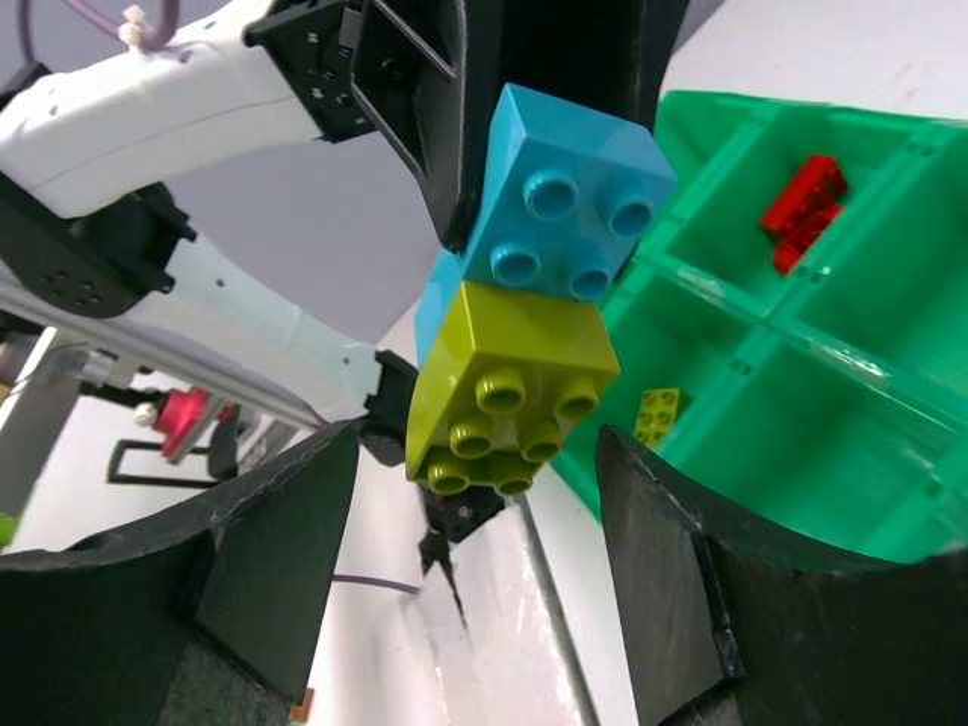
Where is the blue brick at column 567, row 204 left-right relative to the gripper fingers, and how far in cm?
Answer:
right 2 centimetres
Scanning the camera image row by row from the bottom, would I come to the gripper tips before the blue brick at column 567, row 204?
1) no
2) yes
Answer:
2)
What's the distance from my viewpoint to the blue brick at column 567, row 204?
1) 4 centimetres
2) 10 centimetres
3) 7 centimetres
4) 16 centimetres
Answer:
2)
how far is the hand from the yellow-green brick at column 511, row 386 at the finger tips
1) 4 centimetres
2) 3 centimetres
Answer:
1)
